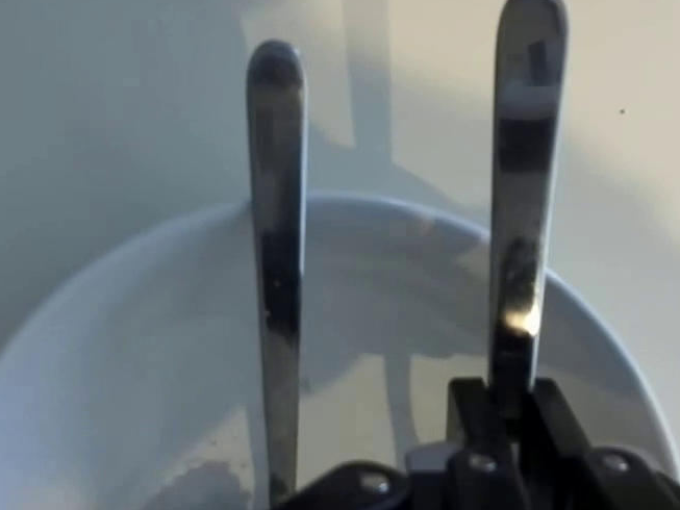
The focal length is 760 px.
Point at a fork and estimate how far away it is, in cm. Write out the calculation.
Location: (524, 188)
Opposite edges: (492, 197), (551, 202)
Apparent size = √((551 - 492)² + (202 - 197)²) = 59 px
Real size ≈ 1.2 cm
Depth = focal length × real size / apparent size = 760 × 1.2 / 59 = 15.5 cm
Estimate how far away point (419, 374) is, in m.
0.226
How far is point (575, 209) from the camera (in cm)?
24.1
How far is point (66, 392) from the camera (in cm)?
19.9
